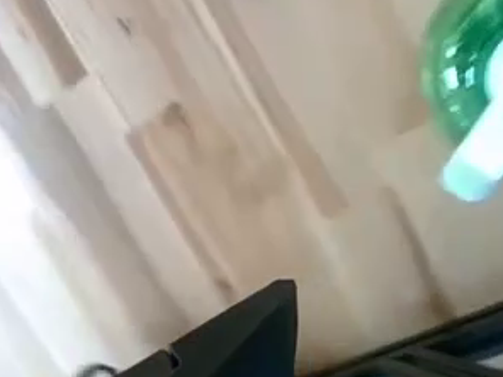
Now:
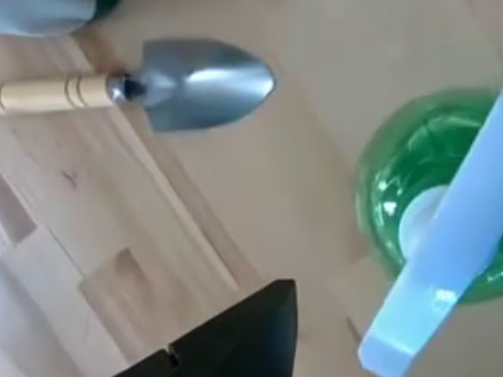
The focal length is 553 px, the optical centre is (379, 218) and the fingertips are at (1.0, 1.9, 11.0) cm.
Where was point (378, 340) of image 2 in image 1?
[463, 164]
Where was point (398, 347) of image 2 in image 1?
[482, 171]
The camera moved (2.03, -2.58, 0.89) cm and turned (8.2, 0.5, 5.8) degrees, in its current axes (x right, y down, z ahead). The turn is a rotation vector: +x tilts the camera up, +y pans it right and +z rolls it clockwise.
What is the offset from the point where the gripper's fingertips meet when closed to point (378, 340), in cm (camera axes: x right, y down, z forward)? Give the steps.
Match in image 1: (463, 164)
Lens distortion: small
Without the rotation = (463, 164) rotated by (-8.2, -0.5, -5.8) degrees = (456, 235)
Disparity in y = 235 − 340 = -105 px
Pixels from centre = 235 − 218 = 17 px
Depth = (focal length × move down − pixels from centre × move ahead) / disparity = (553 × (-2.58) − 17 × 0.89) / (-105) = (-1426.74 − 15.13) / (-105) = -1441.87 / (-105) = 13.7 cm
Right of the camera = (x − centre x) × depth / focal length = (378 − 379) × 13.7 / 553 = 0.0 cm
Down from the camera = (y − centre y) × depth / focal length = (340 − 218) × 13.7 / 553 = 3.0 cm
From the fingertips = (right, down, depth) − fingertips = (0.0, 3.0, 13.7) − (1.0, 1.9, 11.0) = (-1.0, 1.1, 2.7) cm
Would closing now pinch that exact spot? no
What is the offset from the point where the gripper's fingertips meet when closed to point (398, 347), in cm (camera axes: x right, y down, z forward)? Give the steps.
Match in image 1: (482, 171)
Lens distortion: small
Without the rotation = (482, 171) rotated by (-8.2, -0.5, -5.8) degrees = (475, 240)
Disparity in y = 240 − 347 = -107 px
Pixels from centre = 240 − 218 = 22 px
Depth = (focal length × move down − pixels from centre × move ahead) / disparity = (553 × (-2.58) − 22 × 0.89) / (-107) = (-1426.74 − 19.58) / (-107) = -1446.32 / (-107) = 13.5 cm
Right of the camera = (x − centre x) × depth / focal length = (398 − 379) × 13.5 / 553 = 0.5 cm
Down from the camera = (y − centre y) × depth / focal length = (347 − 218) × 13.5 / 553 = 3.1 cm
From the fingertips = (right, down, depth) − fingertips = (0.5, 3.1, 13.5) − (1.0, 1.9, 11.0) = (-0.5, 1.2, 2.5) cm
Would closing now pinch that exact spot? no
